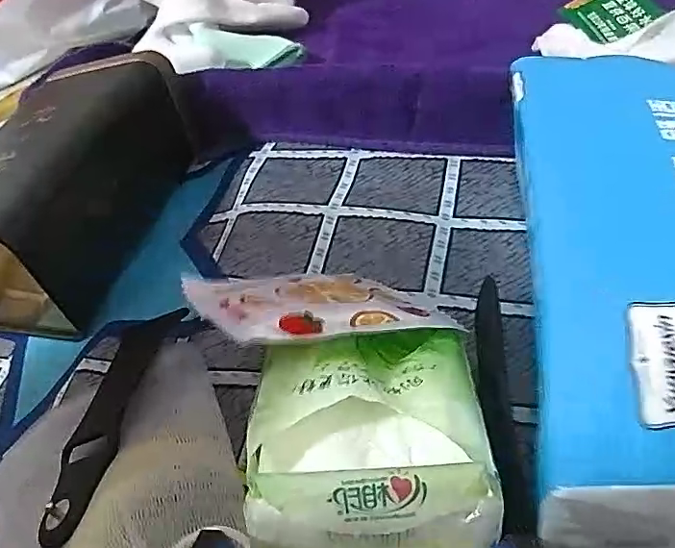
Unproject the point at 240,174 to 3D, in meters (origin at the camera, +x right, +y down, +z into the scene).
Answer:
(-0.043, -0.045, 0.262)

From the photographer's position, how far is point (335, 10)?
38.3 cm

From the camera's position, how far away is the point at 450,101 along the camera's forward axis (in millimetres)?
230

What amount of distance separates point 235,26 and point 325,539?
30.8cm

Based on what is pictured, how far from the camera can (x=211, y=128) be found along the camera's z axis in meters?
0.28

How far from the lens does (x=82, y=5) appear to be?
41.9 centimetres

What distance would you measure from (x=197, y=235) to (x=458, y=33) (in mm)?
196

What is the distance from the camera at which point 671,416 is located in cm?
9.0

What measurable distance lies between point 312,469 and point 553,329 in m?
0.06

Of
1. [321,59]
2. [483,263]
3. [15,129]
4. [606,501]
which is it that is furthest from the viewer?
[321,59]

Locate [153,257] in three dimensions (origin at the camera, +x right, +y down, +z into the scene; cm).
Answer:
(-7.7, -0.9, 24.1)

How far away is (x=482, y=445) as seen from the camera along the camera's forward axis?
120mm

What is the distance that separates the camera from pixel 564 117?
158 mm

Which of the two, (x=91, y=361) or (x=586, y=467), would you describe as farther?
(x=91, y=361)

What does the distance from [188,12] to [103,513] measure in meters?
0.29

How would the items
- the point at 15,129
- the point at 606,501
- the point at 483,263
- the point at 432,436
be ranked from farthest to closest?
the point at 15,129 > the point at 483,263 > the point at 432,436 > the point at 606,501

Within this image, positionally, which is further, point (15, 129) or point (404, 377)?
point (15, 129)

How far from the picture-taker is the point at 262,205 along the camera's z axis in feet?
0.80

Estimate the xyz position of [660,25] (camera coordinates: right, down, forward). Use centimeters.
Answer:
(14.5, -12.4, 23.0)

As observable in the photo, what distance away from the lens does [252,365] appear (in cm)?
18.8

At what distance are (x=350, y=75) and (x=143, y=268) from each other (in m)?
0.12

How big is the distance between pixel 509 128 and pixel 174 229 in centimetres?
14.5
